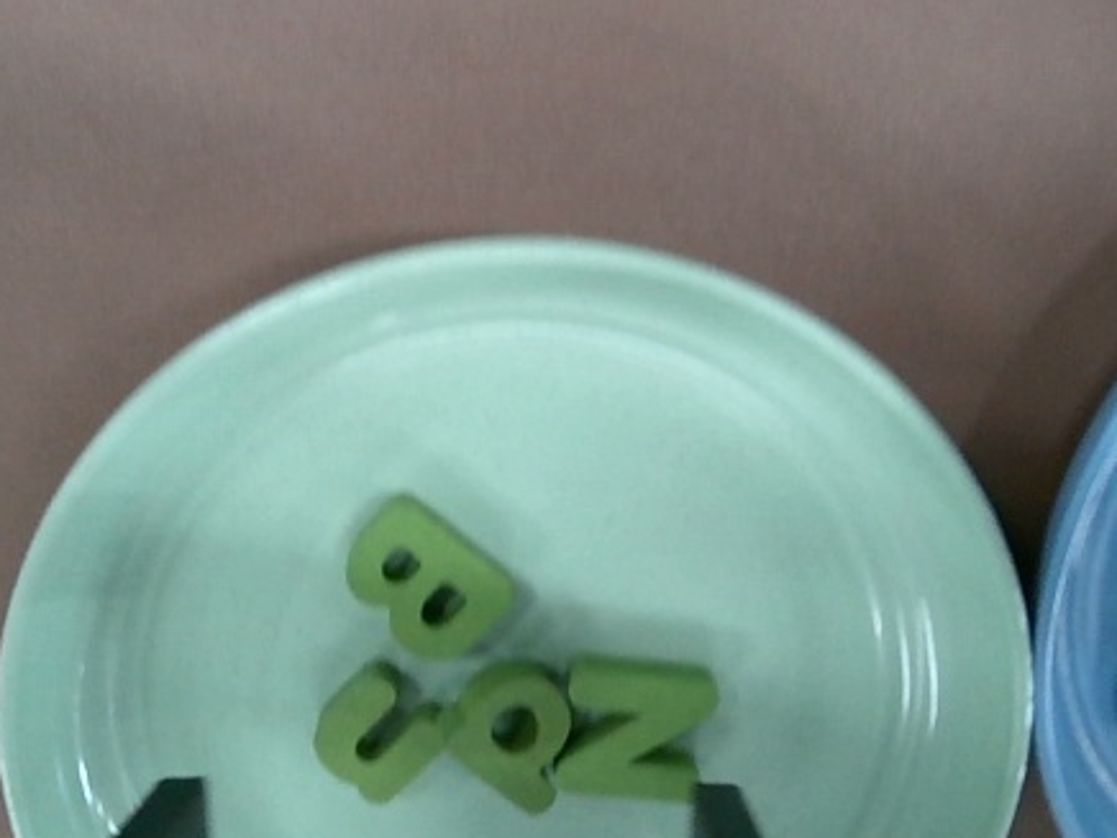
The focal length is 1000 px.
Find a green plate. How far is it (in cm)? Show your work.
Pixel: (703, 485)
Endpoints: (1, 659), (1028, 659)
Apparent span = 1028 - 1 = 1027 px
Physical span ≈ 19.1 cm
Distance = focal length · physical span / apparent span = 1000 · 19.1 / 1027 = 18.6 cm
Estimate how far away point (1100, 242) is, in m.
0.19
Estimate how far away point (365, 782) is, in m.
0.20
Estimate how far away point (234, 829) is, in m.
0.22
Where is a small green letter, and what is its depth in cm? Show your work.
Pixel: (413, 567)
Endpoints: (362, 533), (486, 634)
Apparent span = √((486 - 362)² + (634 - 533)²) = 160 px
Physical span ≈ 3.1 cm
Distance = focal length · physical span / apparent span = 1000 · 3.1 / 160 = 19.4 cm
